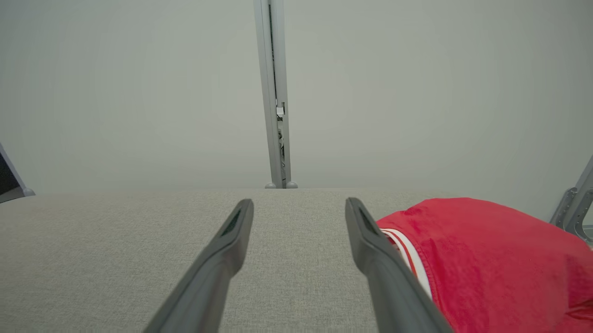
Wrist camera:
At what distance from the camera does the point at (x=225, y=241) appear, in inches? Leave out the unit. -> 3.3
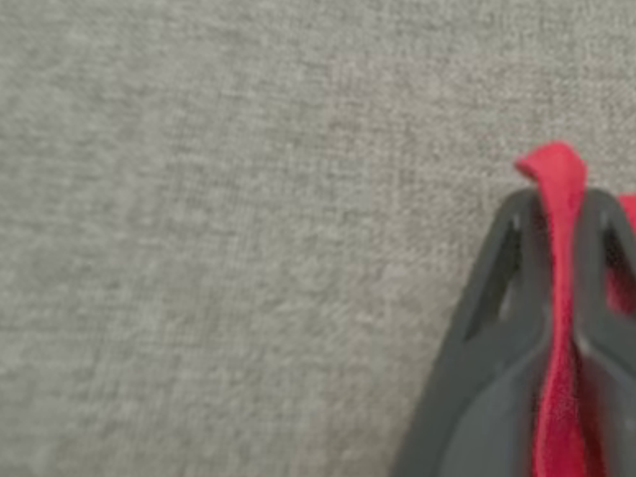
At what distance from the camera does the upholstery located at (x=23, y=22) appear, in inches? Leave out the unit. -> 4.7
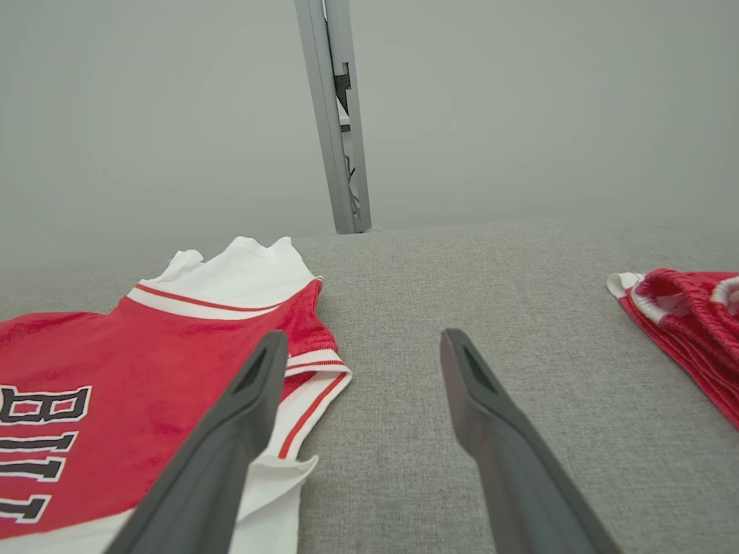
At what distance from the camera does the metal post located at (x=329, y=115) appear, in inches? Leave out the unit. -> 24.1
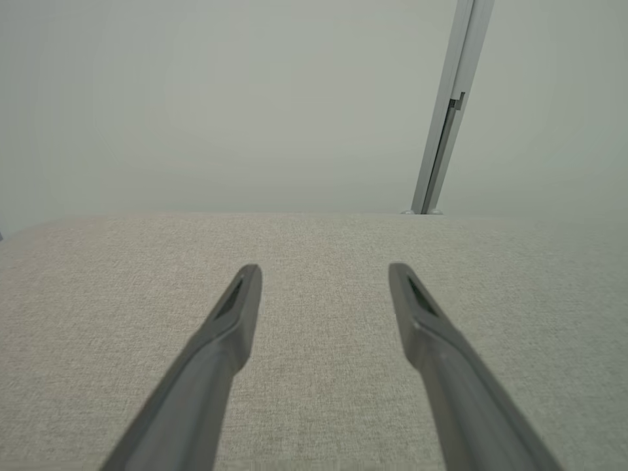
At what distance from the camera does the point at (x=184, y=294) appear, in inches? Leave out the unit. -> 11.0
